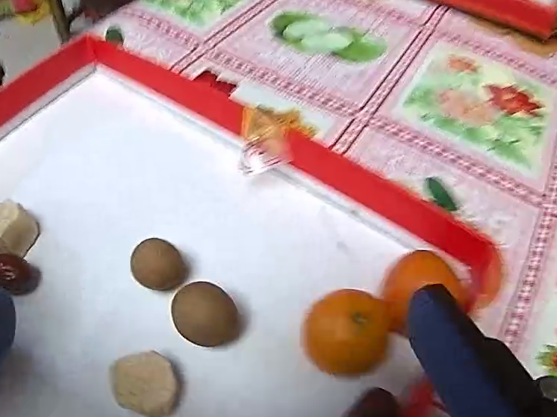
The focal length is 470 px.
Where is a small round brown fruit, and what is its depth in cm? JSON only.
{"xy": [158, 267], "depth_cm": 17.1}
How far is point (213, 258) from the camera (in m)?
0.188
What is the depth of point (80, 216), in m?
0.208
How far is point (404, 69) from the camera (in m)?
0.268
